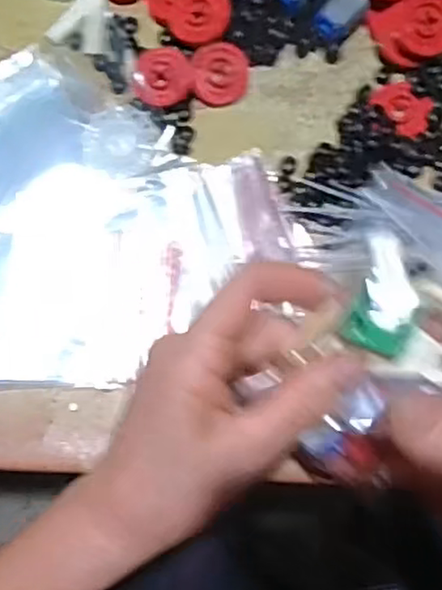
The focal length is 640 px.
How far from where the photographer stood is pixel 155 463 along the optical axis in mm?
245

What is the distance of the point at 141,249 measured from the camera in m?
0.35

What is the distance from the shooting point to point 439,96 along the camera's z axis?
0.39 meters

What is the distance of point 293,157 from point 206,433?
0.18 meters

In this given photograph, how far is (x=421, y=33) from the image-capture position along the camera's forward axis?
378 millimetres

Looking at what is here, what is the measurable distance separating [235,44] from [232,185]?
0.08m

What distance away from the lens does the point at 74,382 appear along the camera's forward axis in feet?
1.11

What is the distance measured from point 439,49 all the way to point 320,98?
0.06m

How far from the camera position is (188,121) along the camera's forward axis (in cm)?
37.9

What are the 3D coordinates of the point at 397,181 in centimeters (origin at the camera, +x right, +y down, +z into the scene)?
(8.9, -5.6, 36.9)

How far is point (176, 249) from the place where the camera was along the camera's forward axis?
13.75 inches

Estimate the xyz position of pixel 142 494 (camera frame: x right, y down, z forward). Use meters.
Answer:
(-0.032, 0.080, 0.245)

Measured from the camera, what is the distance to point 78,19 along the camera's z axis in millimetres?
391

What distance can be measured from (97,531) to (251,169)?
20.9 centimetres

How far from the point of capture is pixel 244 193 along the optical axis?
361 millimetres

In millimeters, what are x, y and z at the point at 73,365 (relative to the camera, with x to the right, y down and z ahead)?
(-82, 40, 340)

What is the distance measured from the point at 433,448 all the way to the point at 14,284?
233 millimetres
